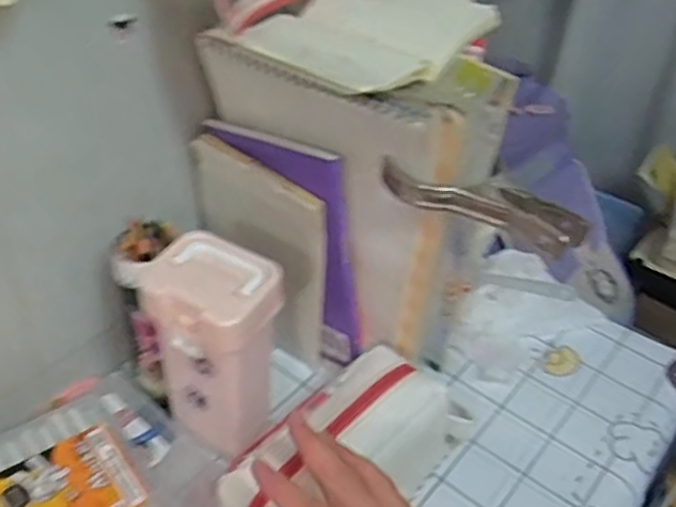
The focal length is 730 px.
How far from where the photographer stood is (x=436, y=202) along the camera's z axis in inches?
19.87

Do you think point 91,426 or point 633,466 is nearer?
point 91,426

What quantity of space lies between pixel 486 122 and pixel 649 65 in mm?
1177

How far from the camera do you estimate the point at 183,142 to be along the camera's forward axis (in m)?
0.59

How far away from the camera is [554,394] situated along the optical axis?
0.67 meters

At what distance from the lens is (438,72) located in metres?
0.49

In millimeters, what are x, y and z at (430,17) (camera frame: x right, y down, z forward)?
(67, -168, 528)

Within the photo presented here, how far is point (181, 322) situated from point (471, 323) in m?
0.34

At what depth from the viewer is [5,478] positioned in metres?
0.50

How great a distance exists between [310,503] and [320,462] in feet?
0.12

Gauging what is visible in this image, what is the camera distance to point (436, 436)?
1.905 ft

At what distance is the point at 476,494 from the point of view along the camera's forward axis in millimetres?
578

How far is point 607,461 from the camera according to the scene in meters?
0.62

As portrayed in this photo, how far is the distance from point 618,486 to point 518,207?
271 millimetres

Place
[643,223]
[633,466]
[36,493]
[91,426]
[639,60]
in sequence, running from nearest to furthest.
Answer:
[36,493], [91,426], [633,466], [643,223], [639,60]

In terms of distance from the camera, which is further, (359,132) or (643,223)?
(643,223)

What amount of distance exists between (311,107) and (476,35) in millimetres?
130

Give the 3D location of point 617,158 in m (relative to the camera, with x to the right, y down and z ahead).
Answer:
(0.700, -0.237, 1.831)

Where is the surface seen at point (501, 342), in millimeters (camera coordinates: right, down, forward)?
(159, 87, 710)

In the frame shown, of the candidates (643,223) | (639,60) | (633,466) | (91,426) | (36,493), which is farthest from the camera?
(639,60)

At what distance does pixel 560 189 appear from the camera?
1.07 meters

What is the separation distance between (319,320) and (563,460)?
0.780 feet

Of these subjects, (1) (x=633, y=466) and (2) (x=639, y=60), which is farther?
(2) (x=639, y=60)
